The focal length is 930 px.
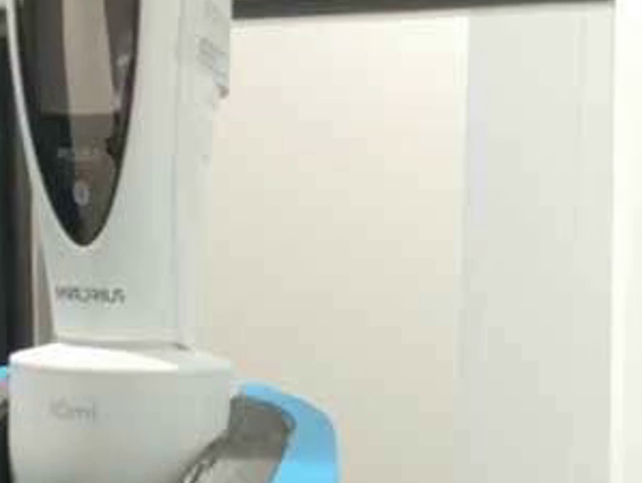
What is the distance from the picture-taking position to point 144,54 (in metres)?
0.11

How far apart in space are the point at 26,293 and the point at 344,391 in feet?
1.47

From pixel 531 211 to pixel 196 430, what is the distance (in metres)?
0.38

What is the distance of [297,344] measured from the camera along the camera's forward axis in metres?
1.18

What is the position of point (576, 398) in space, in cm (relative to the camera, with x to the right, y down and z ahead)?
(11.1, 6.8, 39.5)

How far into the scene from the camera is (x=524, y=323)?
46.9 centimetres

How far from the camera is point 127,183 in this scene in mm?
115

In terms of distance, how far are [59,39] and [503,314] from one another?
1.353 ft

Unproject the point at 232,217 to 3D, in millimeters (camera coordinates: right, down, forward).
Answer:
(-110, -29, 1215)

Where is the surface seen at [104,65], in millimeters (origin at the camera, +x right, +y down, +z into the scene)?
(-24, -20, 113)

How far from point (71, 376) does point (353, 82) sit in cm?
108.0

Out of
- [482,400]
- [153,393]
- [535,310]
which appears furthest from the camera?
[482,400]

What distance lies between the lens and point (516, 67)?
1.660 feet

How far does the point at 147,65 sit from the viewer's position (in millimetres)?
113

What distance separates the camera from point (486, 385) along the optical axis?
520mm

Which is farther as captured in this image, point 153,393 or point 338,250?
point 338,250

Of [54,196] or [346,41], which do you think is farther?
[346,41]

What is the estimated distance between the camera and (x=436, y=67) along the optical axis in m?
1.13

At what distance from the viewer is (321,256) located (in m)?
1.17

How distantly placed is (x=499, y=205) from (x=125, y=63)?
42.5 centimetres

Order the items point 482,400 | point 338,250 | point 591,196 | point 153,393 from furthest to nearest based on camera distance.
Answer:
1. point 338,250
2. point 482,400
3. point 591,196
4. point 153,393

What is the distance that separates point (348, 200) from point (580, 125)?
75.2cm

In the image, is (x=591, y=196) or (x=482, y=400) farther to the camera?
(x=482, y=400)
